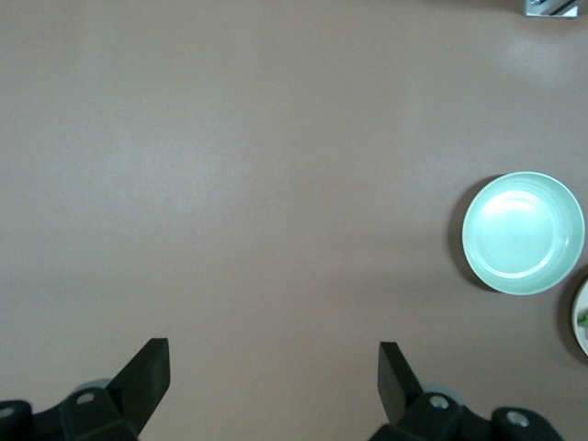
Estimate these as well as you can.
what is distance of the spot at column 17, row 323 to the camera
58.6 cm.
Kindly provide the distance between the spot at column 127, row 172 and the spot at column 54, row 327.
28.7 cm.
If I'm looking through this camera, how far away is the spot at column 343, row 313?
59.5 cm.
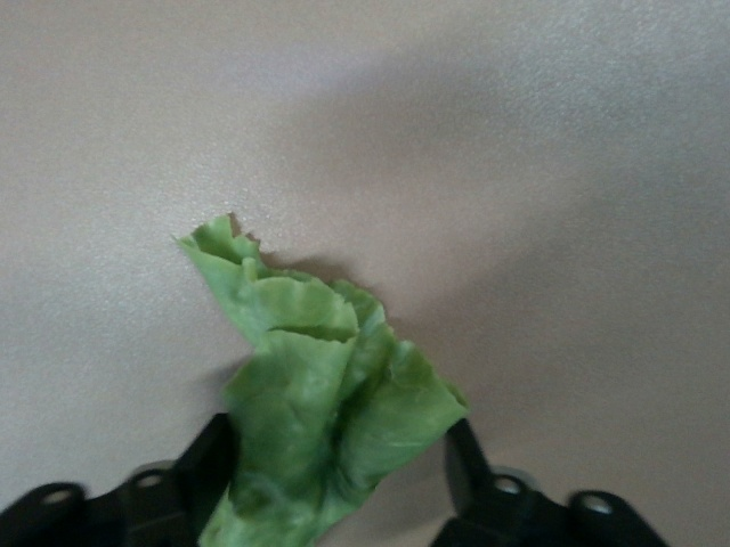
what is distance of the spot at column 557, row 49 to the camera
12.6 cm.
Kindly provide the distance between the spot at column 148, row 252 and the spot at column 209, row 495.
7.7 cm.
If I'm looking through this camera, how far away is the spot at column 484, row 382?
14.8 cm.
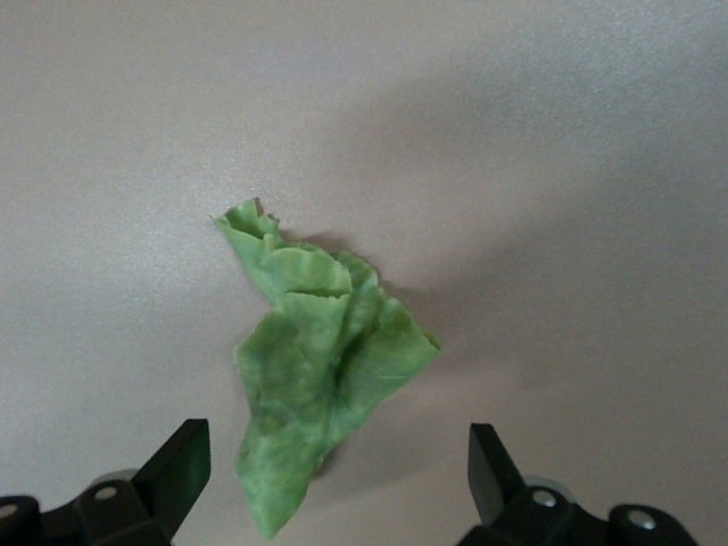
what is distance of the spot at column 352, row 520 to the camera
20.8 cm.
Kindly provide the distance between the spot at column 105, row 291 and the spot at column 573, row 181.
19.7 cm.
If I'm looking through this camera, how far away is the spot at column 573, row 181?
17.0 cm.
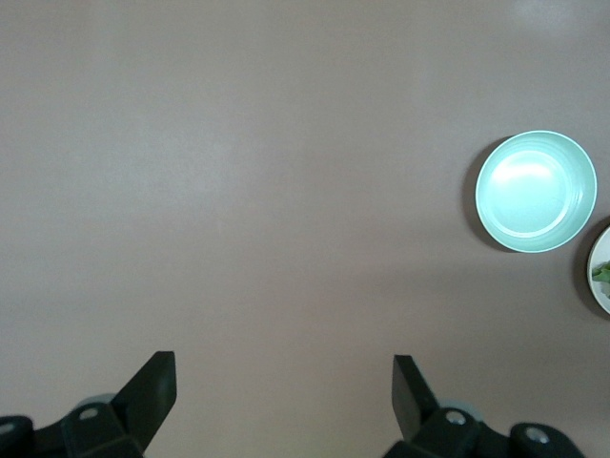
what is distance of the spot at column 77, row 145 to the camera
61.6 cm.
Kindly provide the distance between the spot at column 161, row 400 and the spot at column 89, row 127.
61.7 cm.
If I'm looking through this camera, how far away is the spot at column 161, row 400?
13.7 cm.
